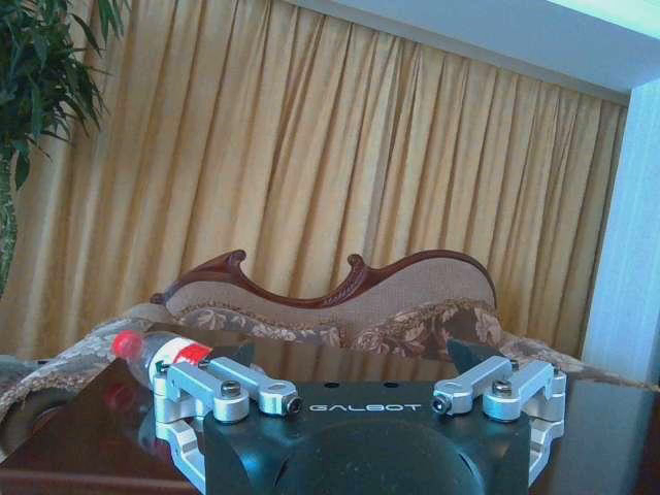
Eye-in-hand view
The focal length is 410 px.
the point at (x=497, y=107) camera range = 272 cm
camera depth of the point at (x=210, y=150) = 235 cm
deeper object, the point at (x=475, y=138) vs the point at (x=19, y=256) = The point at (x=475, y=138)
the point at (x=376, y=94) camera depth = 252 cm
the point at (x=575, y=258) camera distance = 289 cm
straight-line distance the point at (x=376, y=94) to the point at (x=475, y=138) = 74 cm
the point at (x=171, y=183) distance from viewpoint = 231 cm
